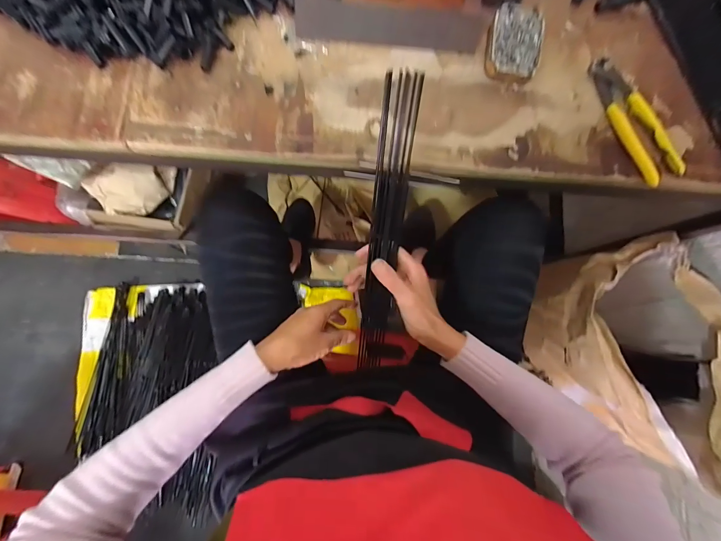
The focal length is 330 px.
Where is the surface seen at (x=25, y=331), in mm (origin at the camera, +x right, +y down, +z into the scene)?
(-994, 181, 979)

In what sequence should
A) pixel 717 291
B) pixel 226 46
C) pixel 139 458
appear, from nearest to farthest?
1. pixel 139 458
2. pixel 226 46
3. pixel 717 291

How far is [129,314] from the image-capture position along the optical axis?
1.01m

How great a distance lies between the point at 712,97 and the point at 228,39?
573mm

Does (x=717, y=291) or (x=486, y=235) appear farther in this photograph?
(x=717, y=291)

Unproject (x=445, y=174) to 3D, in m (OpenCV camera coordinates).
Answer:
(0.100, -0.113, 0.388)

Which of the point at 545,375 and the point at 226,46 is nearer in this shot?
the point at 226,46

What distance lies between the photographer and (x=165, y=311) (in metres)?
0.96

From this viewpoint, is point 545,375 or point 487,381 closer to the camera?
point 487,381

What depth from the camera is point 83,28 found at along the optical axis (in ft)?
1.22

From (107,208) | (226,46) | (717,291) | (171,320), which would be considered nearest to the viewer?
(226,46)

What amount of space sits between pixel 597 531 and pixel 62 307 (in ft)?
4.43

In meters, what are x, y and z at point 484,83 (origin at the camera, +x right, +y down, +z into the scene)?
(0.152, -0.228, 0.403)

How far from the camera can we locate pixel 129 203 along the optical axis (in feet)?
2.71

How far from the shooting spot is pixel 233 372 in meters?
0.35

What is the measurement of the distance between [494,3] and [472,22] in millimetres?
40

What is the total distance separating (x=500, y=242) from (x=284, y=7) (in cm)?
38.9

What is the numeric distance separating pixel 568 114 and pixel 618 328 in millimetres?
540

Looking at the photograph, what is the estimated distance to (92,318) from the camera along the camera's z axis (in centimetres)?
100.4

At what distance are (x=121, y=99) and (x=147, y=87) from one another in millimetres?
32

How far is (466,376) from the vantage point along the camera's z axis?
39.9cm

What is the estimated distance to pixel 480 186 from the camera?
1.04m

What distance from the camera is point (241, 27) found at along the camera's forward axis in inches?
15.20
